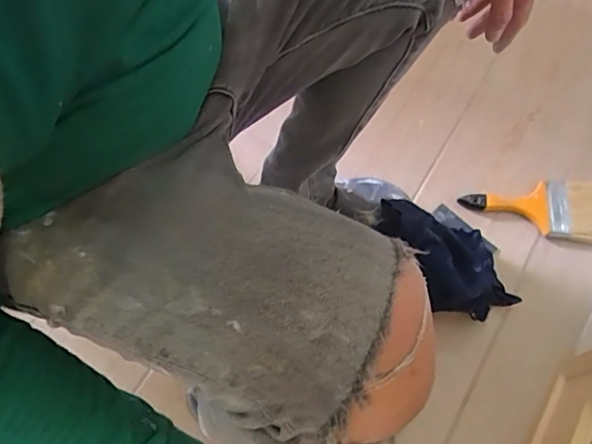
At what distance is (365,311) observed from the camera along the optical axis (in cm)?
25.9

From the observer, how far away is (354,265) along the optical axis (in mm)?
268

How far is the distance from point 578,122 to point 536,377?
0.46 meters

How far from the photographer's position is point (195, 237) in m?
0.30

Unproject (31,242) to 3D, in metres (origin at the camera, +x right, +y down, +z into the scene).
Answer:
(-0.189, 0.015, 0.351)

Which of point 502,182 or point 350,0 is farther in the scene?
point 502,182

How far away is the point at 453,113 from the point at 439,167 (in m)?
0.11

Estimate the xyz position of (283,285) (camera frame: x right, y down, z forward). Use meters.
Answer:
(-0.007, 0.033, 0.266)

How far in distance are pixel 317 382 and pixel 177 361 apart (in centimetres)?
8.9

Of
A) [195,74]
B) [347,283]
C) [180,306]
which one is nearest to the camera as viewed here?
[347,283]

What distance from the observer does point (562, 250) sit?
808 mm

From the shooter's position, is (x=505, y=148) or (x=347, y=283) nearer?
(x=347, y=283)

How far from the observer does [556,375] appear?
714mm

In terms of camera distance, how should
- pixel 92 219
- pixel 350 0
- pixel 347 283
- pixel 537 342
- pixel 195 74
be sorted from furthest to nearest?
pixel 537 342
pixel 350 0
pixel 195 74
pixel 92 219
pixel 347 283

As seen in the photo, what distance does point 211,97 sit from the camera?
0.43 m

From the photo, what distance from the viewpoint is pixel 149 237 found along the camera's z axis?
1.010ft

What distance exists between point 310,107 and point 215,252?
0.38 meters

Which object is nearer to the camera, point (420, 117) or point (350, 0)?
point (350, 0)

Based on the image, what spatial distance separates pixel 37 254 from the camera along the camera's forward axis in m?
0.34

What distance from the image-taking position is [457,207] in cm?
83.8

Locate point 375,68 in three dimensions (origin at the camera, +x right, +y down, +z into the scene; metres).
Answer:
(0.090, -0.173, 0.577)

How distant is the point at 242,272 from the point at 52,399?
214mm

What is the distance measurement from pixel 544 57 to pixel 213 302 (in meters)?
0.93
